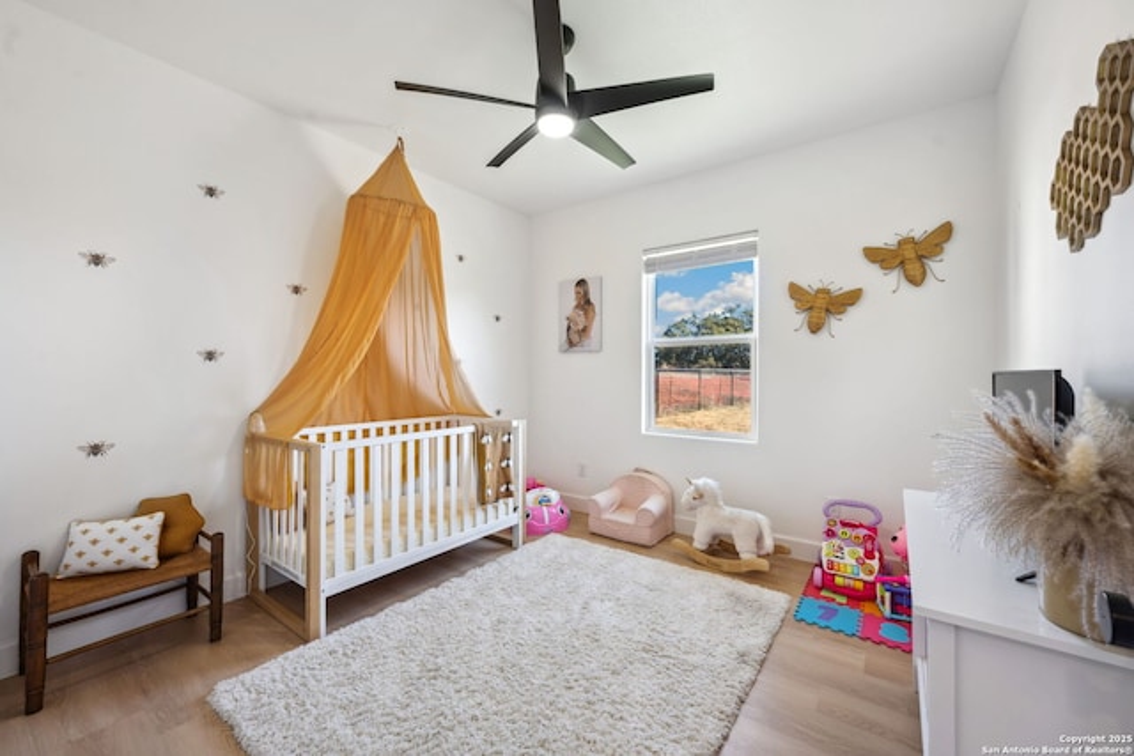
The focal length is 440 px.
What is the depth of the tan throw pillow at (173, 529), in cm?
201.4
